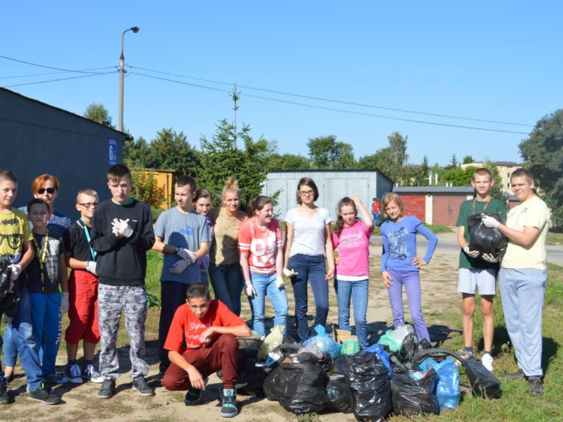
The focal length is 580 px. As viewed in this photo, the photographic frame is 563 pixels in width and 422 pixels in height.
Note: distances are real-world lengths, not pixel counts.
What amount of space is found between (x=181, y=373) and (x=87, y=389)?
111 centimetres

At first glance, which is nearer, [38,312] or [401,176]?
[38,312]

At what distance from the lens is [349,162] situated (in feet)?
233

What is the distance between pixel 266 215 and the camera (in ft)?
20.1

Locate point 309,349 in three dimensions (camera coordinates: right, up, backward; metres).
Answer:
(0.24, -1.22, -5.10)

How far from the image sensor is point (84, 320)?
5.54 meters

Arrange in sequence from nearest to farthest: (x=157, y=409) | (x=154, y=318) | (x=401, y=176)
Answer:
(x=157, y=409) < (x=154, y=318) < (x=401, y=176)

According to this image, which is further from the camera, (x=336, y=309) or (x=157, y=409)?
(x=336, y=309)

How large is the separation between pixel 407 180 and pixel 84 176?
66.4 meters

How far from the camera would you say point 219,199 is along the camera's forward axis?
16.5 m

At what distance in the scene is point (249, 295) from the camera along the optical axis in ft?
20.2

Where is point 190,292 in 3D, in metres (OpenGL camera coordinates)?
(-0.75, -0.68, -4.81)

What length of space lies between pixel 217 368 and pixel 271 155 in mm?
14529

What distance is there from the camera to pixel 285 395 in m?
4.81

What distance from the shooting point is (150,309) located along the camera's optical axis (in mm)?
8460

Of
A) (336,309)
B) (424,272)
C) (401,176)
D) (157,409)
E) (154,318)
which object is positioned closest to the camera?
(157,409)

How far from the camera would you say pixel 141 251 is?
16.8 ft

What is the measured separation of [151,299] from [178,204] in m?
3.44

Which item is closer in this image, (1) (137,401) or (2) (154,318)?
(1) (137,401)

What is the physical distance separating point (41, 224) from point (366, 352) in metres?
3.10

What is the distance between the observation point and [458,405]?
15.8ft

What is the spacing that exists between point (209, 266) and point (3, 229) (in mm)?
2186

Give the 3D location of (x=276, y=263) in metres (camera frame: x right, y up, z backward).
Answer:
(-0.05, -0.56, -6.23)
